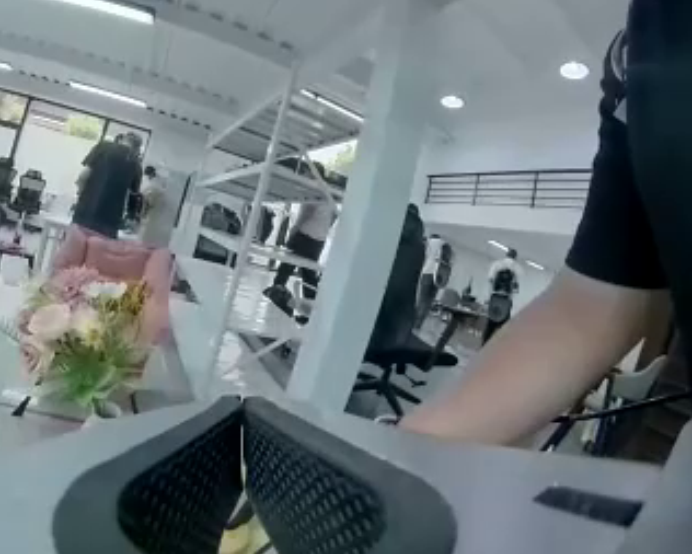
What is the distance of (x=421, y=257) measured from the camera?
181.5 cm

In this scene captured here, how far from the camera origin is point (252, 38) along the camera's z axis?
99.80 inches

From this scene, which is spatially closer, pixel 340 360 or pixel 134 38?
pixel 340 360

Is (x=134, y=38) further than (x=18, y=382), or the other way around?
(x=134, y=38)

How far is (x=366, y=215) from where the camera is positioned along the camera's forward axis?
1605mm

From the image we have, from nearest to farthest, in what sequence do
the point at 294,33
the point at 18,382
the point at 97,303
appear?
the point at 97,303 < the point at 18,382 < the point at 294,33

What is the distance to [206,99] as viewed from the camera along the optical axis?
4.074 meters

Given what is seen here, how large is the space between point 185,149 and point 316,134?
3592mm

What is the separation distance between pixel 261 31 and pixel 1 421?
3.481 metres

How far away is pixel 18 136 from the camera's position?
3.178 m

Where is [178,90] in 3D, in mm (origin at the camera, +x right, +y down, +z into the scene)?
(-2266, -2688, 3808)

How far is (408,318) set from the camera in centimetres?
186.2

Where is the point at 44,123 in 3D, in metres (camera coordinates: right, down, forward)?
(-4.585, -2.396, 3.360)

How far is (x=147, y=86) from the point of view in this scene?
3.559 m

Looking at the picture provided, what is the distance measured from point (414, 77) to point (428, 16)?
430 mm

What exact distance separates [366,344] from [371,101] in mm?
1298

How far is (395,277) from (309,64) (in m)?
2.049

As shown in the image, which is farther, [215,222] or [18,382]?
[215,222]

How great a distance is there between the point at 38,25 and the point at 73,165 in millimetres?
2303

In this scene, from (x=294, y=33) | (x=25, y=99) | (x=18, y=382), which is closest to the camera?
(x=18, y=382)

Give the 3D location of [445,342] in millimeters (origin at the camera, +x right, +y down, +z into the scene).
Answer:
(553, 361, 1889)

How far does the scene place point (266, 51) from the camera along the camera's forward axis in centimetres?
264.2

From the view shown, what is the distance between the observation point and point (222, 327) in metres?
1.548
